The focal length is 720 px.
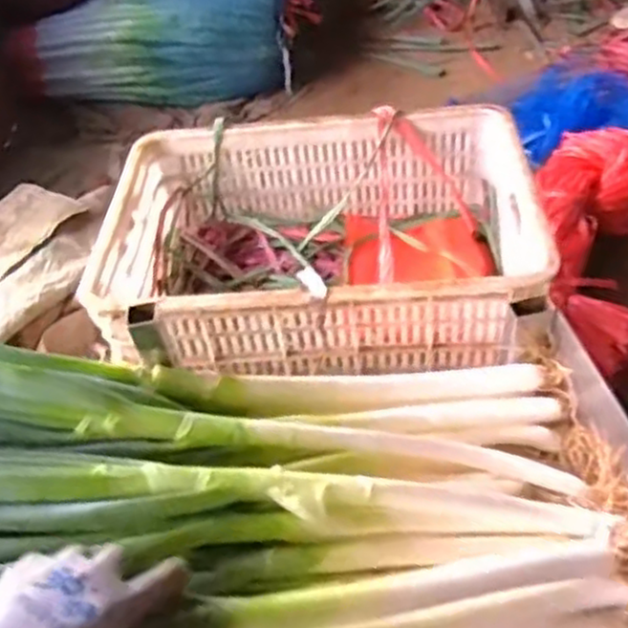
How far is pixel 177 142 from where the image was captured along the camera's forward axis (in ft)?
3.286

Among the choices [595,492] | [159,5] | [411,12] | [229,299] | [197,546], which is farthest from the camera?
[411,12]

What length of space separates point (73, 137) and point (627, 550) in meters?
1.351

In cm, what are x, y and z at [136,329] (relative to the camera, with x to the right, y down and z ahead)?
(-14.7, 1.2, 60.0)

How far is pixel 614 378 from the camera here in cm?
97.1

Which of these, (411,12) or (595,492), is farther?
(411,12)

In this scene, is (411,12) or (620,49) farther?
(411,12)

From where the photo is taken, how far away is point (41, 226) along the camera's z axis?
1.125m

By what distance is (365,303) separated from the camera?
30.28 inches

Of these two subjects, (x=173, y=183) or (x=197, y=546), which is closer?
(x=197, y=546)

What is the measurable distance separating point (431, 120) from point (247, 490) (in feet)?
2.014

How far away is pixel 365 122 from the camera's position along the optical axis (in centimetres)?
96.4

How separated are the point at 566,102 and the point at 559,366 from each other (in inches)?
32.65

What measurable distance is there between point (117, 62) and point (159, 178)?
2.005 ft

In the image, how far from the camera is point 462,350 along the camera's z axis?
82.8 centimetres

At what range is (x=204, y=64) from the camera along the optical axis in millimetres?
1429

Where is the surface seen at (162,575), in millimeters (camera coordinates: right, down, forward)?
(-94, 162, 458)

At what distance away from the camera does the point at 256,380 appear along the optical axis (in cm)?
63.2

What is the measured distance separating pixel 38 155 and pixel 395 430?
1157 mm

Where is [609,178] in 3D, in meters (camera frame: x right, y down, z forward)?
(0.493, -0.227, 1.198)

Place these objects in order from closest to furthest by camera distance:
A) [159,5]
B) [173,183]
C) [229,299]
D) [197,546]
[197,546] → [229,299] → [173,183] → [159,5]

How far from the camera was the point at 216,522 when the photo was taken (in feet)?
1.747

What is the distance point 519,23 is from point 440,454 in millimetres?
1364
